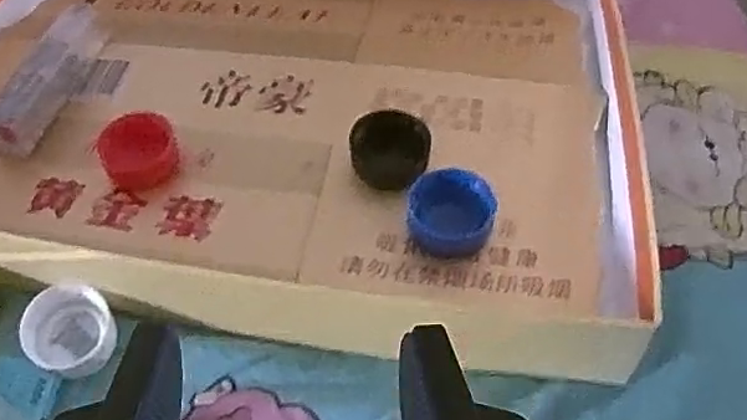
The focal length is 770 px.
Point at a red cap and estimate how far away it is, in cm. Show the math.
Position in the image: (139, 144)
Edge pixels: (101, 163), (175, 138)
Size in the image = sqrt((175 - 101)^2 + (163 - 138)^2) = 78 px
True size ≈ 3.0 cm
Depth = focal length * true size / size in the image = 770 * 3.0 / 78 = 29.6 cm
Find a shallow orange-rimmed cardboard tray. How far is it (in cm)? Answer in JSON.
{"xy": [264, 32], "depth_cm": 36.1}
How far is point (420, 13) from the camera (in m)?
0.37
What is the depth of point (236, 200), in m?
0.28
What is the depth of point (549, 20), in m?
0.35
